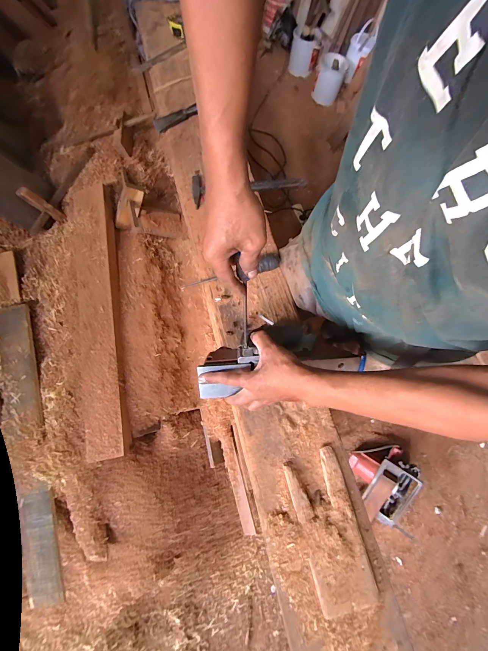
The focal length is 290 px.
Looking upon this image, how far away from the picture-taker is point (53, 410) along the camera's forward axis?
739 millimetres

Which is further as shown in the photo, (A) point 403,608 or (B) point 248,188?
(A) point 403,608

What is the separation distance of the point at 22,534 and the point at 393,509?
1.173 meters

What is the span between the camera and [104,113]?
105.8 cm

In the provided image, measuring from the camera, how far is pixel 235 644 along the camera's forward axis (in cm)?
98.8

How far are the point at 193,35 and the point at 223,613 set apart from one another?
4.790 ft

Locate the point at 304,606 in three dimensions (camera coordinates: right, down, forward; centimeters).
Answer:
(10.7, 50.1, 51.8)

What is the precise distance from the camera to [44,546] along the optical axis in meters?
0.730

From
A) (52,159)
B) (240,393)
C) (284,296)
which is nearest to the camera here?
(240,393)

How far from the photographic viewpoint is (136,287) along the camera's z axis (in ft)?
2.716

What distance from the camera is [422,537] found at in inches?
45.02

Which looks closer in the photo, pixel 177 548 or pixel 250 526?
pixel 250 526

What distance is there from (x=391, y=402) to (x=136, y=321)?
2.198ft

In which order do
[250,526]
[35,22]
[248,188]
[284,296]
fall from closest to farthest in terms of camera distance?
1. [248,188]
2. [284,296]
3. [250,526]
4. [35,22]

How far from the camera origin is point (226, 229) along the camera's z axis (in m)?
0.320

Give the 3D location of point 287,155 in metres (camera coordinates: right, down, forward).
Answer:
(0.262, -1.036, 1.767)

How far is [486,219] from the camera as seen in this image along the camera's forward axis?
7.55 inches

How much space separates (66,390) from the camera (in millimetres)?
742

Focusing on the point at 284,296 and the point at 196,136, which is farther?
the point at 196,136

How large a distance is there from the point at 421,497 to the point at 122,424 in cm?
121.7

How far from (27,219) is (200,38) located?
97.7 cm

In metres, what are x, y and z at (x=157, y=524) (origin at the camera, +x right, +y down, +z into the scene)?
(-0.235, 0.541, 0.791)

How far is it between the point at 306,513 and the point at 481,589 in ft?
3.985
